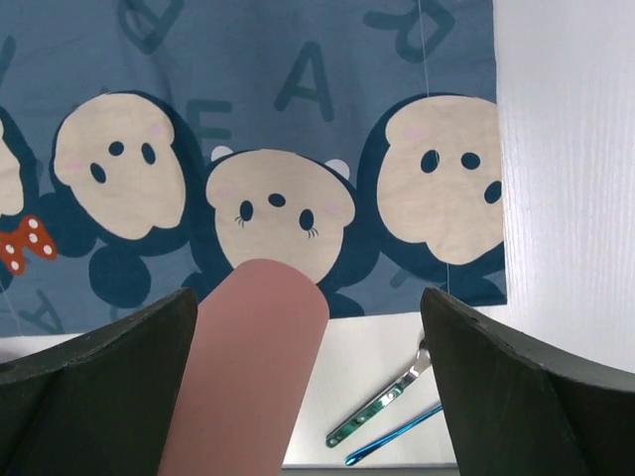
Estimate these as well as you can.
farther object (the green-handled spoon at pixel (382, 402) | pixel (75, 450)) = green-handled spoon at pixel (382, 402)
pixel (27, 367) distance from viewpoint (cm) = 7.5
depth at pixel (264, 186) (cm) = 34.8
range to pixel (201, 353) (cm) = 15.3
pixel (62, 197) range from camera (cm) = 38.5
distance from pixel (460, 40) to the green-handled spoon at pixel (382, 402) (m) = 0.334
